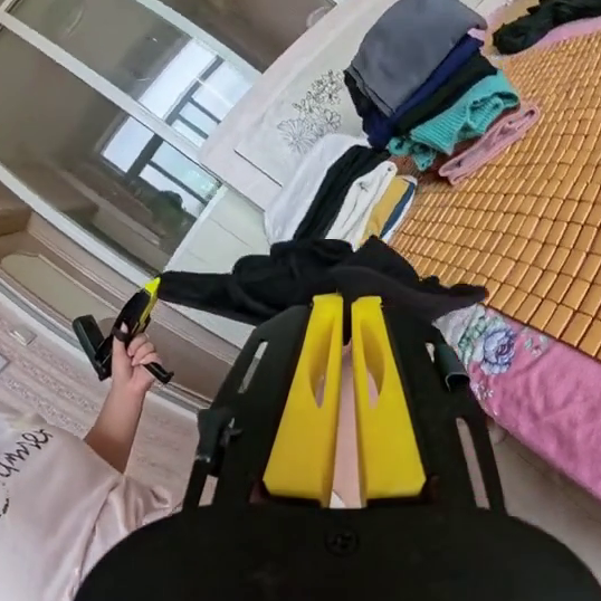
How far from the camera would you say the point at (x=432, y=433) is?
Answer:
65 millimeters
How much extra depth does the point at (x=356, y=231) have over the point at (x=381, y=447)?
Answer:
645 millimeters
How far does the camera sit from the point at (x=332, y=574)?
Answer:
39 millimeters
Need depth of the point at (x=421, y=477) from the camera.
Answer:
57 millimeters
